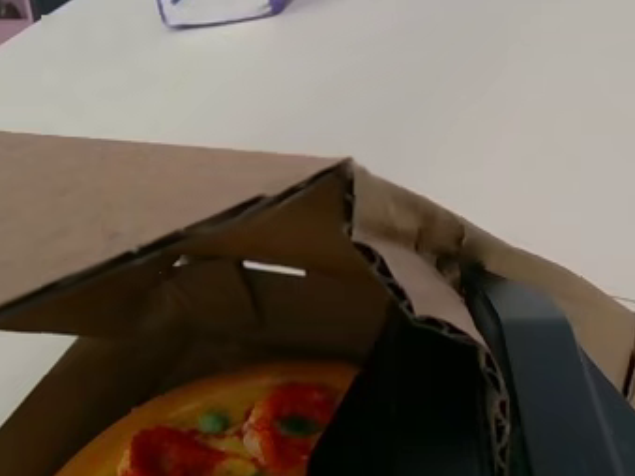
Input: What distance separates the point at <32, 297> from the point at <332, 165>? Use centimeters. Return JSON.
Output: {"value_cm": 2.9}
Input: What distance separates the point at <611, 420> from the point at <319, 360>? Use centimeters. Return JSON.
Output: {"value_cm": 21.4}
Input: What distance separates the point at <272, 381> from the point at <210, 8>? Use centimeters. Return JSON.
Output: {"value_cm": 43.5}
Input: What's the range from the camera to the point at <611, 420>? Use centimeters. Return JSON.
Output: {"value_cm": 6.3}
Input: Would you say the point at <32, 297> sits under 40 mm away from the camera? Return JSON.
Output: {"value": false}
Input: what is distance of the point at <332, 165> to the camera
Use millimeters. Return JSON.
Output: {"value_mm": 72}
